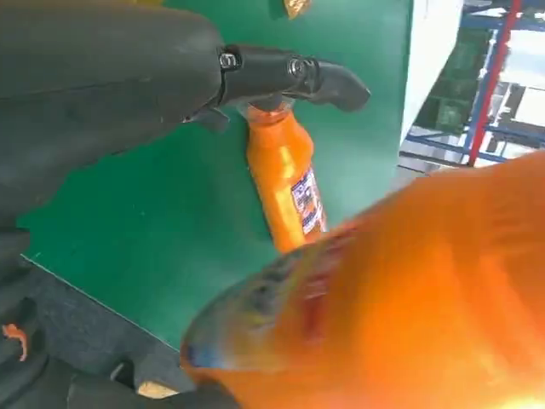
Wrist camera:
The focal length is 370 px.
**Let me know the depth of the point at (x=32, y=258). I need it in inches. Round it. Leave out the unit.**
9

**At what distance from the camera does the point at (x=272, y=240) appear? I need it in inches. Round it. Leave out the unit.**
22

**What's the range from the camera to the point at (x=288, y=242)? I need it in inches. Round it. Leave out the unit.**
20

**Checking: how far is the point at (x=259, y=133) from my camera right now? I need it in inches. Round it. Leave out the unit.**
15

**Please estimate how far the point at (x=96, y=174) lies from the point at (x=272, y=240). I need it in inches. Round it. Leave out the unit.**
13

